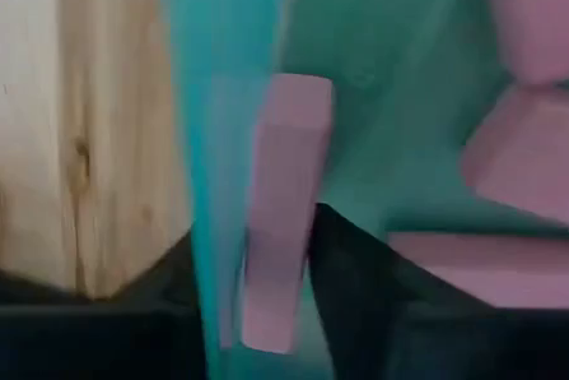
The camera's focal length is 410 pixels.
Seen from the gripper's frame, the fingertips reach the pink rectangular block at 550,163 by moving 62 millimeters to the right, 22 millimeters up and 10 millimeters back.
